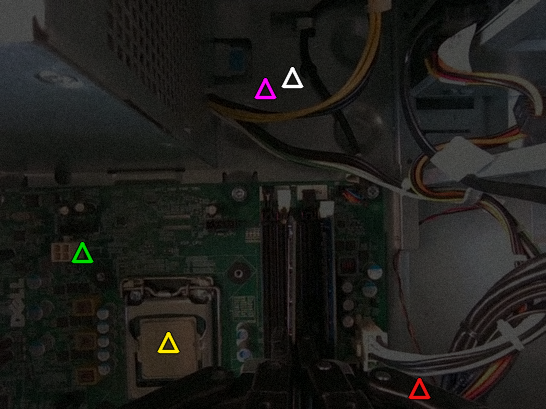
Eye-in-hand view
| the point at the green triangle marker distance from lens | 18.3 cm |
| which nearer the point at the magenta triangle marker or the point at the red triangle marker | the point at the red triangle marker |
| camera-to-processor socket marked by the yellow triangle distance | 17.9 cm |
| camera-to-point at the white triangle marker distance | 19.6 cm |
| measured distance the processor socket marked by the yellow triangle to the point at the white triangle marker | 16.3 cm |
